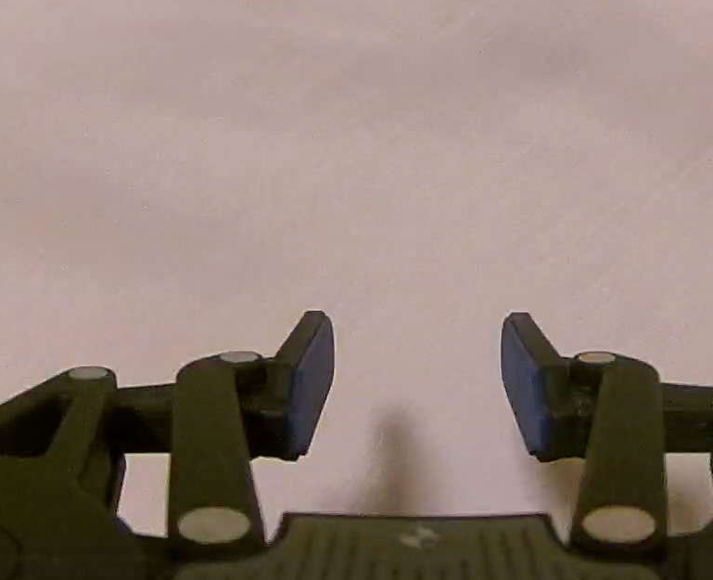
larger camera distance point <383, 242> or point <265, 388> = point <383, 242>
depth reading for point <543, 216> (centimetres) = 20.7
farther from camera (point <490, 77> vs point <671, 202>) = point <490, 77>
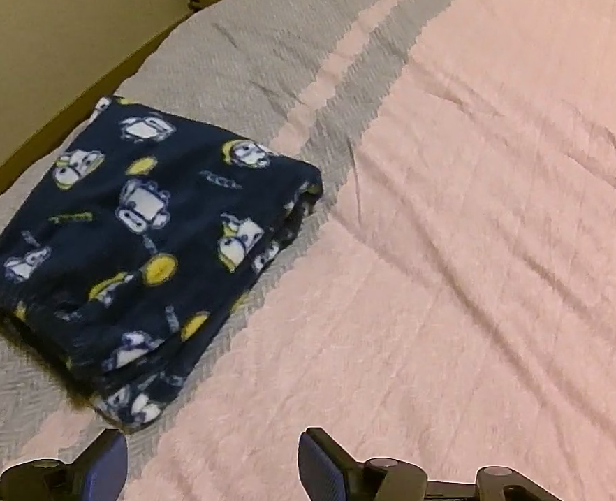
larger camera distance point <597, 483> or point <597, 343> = point <597, 343>
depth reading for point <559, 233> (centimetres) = 51.7
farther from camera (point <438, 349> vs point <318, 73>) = point <318, 73>
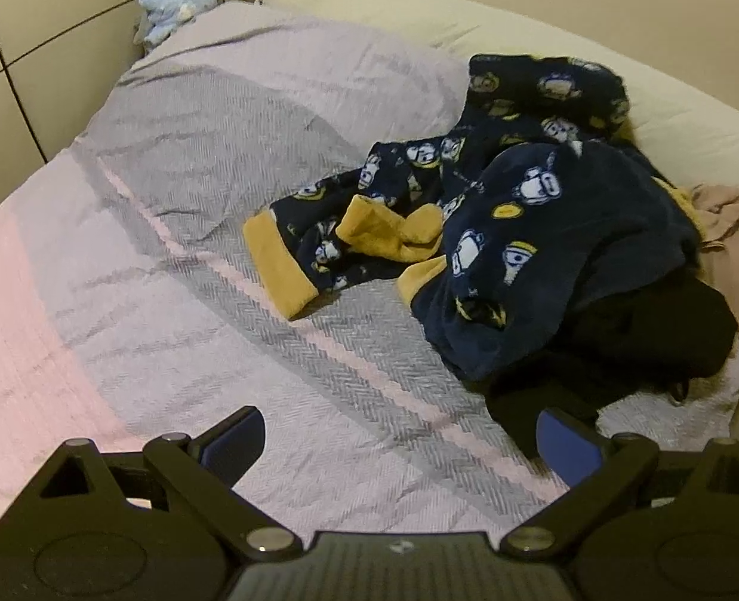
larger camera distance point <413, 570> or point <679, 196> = point <679, 196>
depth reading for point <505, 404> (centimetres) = 42.1
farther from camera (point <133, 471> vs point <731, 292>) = point <731, 292>
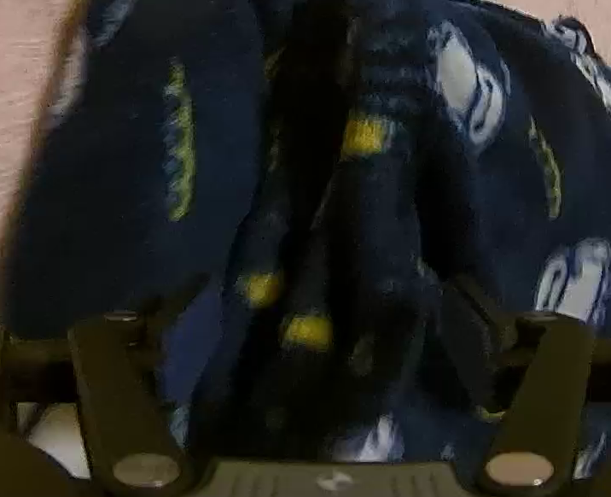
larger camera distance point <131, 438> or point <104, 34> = point <104, 34>
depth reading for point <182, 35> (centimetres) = 18.9
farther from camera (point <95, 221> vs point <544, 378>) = point <95, 221>
